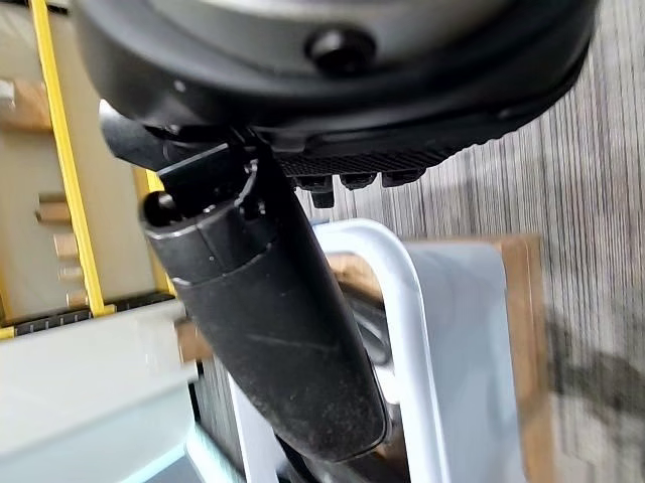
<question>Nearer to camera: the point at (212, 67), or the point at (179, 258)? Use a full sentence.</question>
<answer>Between the point at (212, 67) and the point at (179, 258), the lens is nearest to the point at (212, 67).</answer>
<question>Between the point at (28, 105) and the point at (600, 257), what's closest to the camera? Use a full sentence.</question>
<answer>Between the point at (28, 105) and the point at (600, 257), the one more in the foreground is the point at (600, 257).</answer>
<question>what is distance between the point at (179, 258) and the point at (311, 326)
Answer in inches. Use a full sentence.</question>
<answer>The point at (311, 326) lies at a distance from the point at (179, 258) of about 1.4 in.</answer>
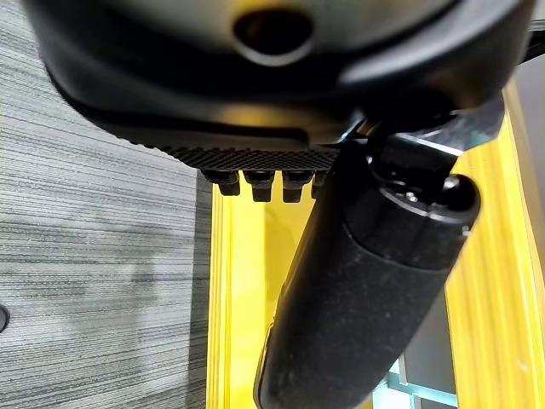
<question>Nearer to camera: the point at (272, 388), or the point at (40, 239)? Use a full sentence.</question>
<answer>Between the point at (272, 388) and the point at (40, 239), the lens is nearest to the point at (272, 388).</answer>
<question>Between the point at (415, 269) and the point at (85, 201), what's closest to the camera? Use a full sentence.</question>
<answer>Between the point at (415, 269) and the point at (85, 201), the one more in the foreground is the point at (415, 269).</answer>
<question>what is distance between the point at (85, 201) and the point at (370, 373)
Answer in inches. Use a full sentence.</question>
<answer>The point at (370, 373) lies at a distance from the point at (85, 201) of about 23.5 in.</answer>
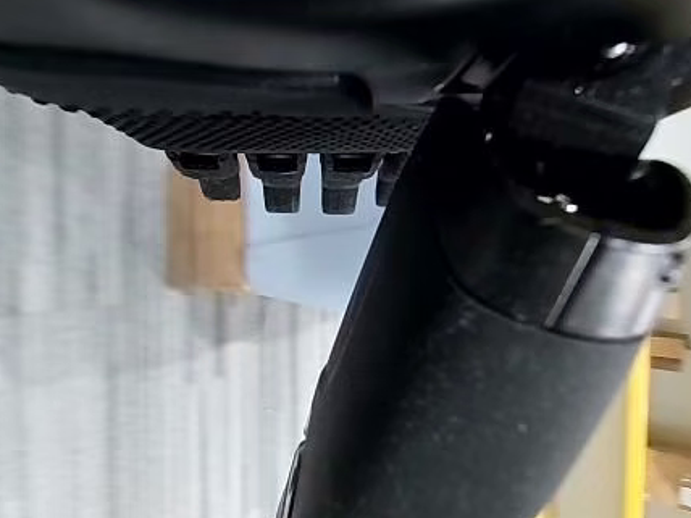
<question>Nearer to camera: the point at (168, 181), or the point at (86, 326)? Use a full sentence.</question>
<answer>Between the point at (168, 181) and the point at (86, 326), the lens is nearest to the point at (86, 326).</answer>
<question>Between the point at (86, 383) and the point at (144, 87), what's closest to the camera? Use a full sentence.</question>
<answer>Between the point at (86, 383) and the point at (144, 87), the one more in the foreground is the point at (144, 87).</answer>
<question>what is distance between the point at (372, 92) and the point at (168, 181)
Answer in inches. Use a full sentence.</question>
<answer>The point at (168, 181) lies at a distance from the point at (372, 92) of about 27.1 in.</answer>
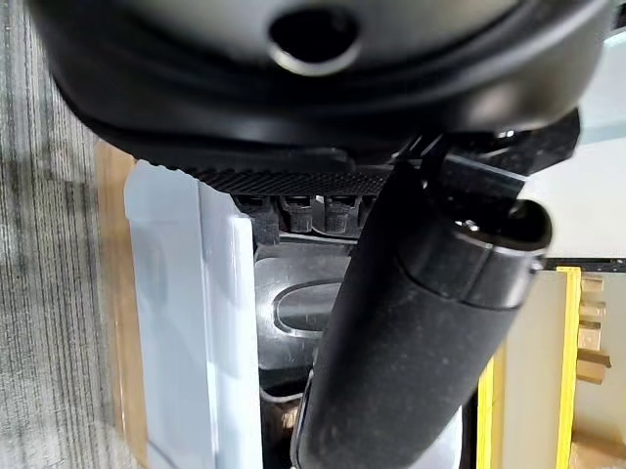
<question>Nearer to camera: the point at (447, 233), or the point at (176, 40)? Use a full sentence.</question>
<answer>Between the point at (447, 233) and the point at (176, 40), the lens is nearest to the point at (176, 40).</answer>
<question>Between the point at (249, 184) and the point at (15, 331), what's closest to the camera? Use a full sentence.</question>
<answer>Between the point at (249, 184) and the point at (15, 331), the one more in the foreground is the point at (249, 184).</answer>
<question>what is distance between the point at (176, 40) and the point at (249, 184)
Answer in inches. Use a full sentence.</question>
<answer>The point at (249, 184) lies at a distance from the point at (176, 40) of about 1.9 in.</answer>
